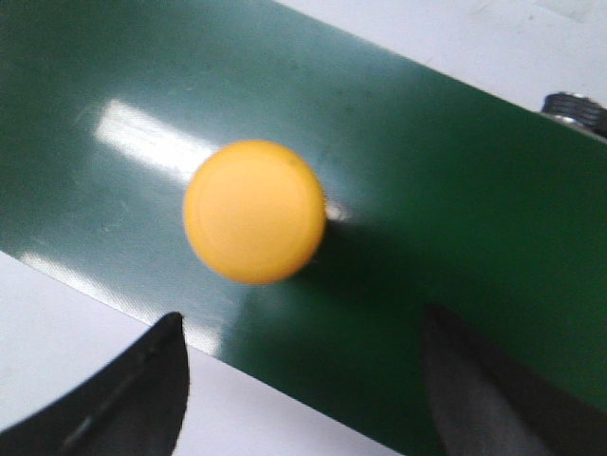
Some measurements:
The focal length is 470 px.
The point at (506, 371) vs the point at (425, 221): is the first one nearer the camera? True or false?

True.

The point at (258, 322) vs the point at (493, 74): is the first one nearer the camera? True or false?

True.

please estimate depth for the point at (473, 238)
Answer in cm.

Roughly 19.2cm.

Give an estimate of the distance between the point at (506, 371) and the point at (493, 74). Answer in cm.

Roughly 22.4cm.

